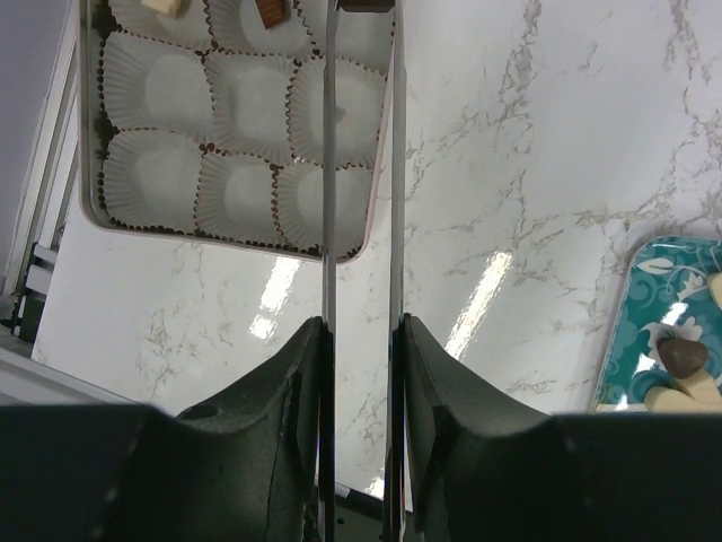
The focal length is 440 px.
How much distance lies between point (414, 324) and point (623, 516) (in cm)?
10.4

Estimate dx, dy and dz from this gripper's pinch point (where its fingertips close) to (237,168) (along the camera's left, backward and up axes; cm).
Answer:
(8.2, -13.4, 8.5)

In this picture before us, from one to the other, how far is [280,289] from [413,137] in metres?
0.15

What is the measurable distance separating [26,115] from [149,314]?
0.18 meters

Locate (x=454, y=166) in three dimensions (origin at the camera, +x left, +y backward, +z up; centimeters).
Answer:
(-6.2, -31.4, 7.5)

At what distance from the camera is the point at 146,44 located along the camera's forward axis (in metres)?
0.27

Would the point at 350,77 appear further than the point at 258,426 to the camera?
Yes

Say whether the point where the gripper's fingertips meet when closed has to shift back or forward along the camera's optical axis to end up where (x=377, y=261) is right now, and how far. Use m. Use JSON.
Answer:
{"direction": "forward", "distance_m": 0.184}

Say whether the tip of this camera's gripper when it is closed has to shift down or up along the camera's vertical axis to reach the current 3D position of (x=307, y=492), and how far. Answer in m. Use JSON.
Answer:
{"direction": "down", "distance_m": 0.031}

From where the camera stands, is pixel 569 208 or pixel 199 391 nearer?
pixel 569 208

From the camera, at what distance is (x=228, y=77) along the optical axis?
0.889 feet

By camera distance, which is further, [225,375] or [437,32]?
[225,375]

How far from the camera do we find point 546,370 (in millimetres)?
350

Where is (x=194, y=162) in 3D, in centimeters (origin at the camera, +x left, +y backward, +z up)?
(11.2, -28.5, 7.2)

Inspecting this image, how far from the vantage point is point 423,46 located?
11.62 inches

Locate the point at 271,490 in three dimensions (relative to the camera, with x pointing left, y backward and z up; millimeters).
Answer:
(14, -64, -32)

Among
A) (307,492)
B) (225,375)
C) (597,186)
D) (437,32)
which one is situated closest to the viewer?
(307,492)

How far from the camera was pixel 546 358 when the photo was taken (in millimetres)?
348

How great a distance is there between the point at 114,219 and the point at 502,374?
0.999 feet

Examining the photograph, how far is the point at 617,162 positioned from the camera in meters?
0.31

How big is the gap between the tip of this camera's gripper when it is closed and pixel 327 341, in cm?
1.7

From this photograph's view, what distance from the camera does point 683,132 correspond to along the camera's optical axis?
0.992 feet

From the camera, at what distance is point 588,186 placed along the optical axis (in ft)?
1.03

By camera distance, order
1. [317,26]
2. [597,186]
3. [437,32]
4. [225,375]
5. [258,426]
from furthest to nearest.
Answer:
[225,375] → [597,186] → [437,32] → [317,26] → [258,426]

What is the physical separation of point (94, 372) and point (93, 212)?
156mm

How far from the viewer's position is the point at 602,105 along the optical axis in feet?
0.98

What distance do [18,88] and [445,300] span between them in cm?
35.8
